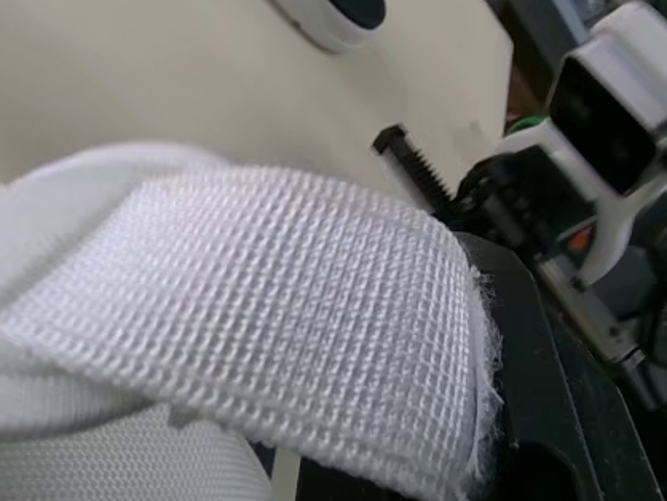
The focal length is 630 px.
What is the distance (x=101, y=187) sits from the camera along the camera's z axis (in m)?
0.064

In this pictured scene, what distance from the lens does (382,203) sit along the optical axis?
0.063m

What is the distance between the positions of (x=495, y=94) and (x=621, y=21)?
391 mm

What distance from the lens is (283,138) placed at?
28.8 cm

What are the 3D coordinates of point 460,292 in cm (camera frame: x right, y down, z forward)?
(1.3, 0.4, 6.3)

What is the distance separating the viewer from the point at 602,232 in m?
0.211

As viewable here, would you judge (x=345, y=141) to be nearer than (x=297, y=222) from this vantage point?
No

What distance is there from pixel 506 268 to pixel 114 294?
0.142 ft

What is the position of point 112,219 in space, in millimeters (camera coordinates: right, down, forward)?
(-21, -3, 63)

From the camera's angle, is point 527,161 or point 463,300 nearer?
point 463,300

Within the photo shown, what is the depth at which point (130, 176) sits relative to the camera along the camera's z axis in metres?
0.067

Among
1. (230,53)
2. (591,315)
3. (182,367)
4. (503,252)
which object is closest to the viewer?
(182,367)

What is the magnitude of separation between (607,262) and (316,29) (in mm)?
201

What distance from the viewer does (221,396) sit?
5.3cm

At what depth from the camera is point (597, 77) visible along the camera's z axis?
0.171 m

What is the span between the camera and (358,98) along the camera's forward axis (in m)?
0.354

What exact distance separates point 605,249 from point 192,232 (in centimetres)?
19.1

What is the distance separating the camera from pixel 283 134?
0.289 metres

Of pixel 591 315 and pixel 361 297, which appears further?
pixel 591 315

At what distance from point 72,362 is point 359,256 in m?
0.027

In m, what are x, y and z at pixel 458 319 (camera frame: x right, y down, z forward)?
(0.012, 0.007, 0.061)

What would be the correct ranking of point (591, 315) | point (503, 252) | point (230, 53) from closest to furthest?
1. point (503, 252)
2. point (591, 315)
3. point (230, 53)

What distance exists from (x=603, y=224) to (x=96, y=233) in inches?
7.38
